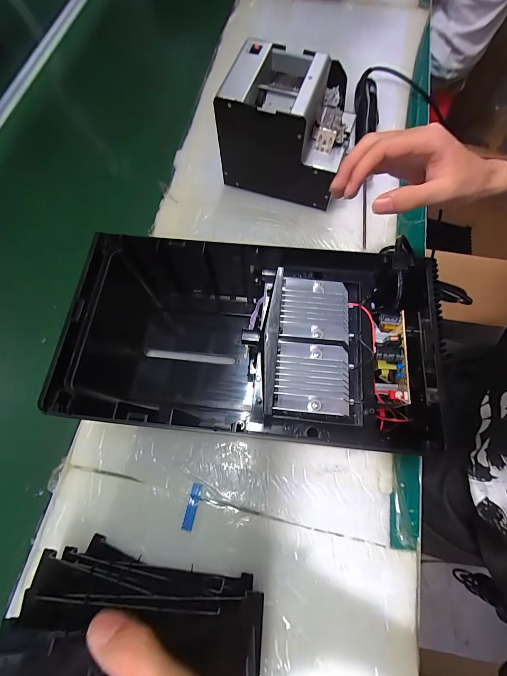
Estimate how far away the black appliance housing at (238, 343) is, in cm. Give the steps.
Edges: (62, 328), (439, 353)
True size ≈ 43.8 cm
Apparent size = √((439 − 62)² + (353 − 328)²) = 378 px
Focal length ≈ 290 px
Distance from the camera = focal length × true size / apparent size = 290 × 43.8 / 378 = 33.6 cm
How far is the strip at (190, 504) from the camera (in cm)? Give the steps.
Edges: (199, 483), (185, 531)
True size ≈ 5.8 cm
Apparent size = √((199 − 185)² + (531 − 483)²) = 50 px
Distance from the camera = focal length × true size / apparent size = 290 × 5.8 / 50 = 33.6 cm
